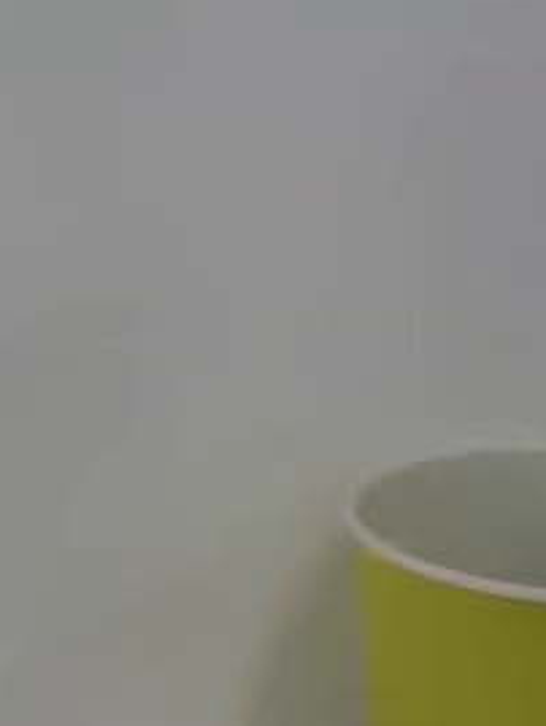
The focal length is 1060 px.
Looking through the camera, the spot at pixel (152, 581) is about 518 mm away.
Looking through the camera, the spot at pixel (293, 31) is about 496 mm away.
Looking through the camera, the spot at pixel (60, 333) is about 493 mm away.
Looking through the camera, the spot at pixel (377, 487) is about 499 mm away.
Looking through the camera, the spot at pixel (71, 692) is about 518 mm away.
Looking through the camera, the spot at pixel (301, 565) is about 531 mm away.
